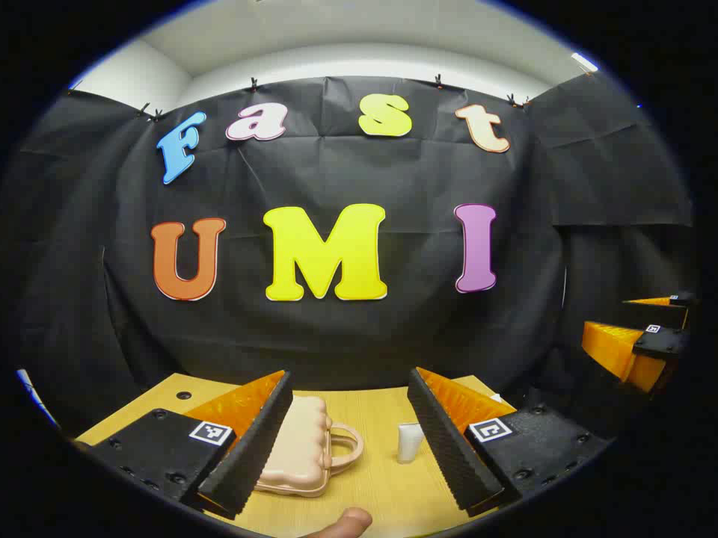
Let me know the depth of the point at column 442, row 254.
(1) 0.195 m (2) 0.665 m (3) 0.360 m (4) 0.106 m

(2)

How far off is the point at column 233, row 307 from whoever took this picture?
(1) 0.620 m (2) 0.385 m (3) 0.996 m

(1)

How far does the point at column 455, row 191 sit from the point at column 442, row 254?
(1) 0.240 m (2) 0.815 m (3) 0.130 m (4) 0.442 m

(1)

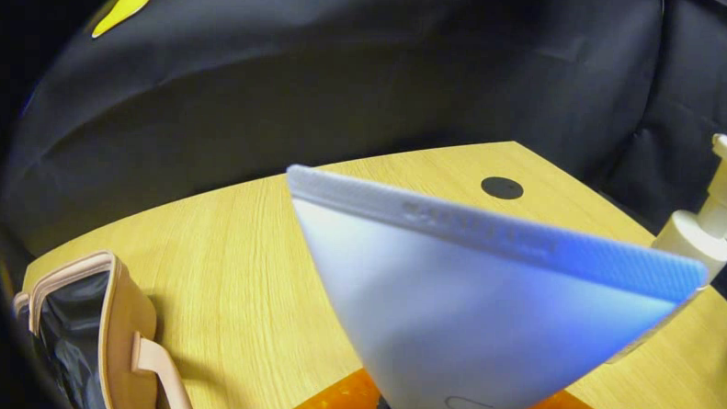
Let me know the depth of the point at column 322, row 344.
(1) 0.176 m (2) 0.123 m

(1)

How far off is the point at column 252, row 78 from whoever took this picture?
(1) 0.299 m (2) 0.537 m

(1)

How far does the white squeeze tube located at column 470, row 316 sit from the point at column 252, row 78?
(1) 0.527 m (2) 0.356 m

(2)

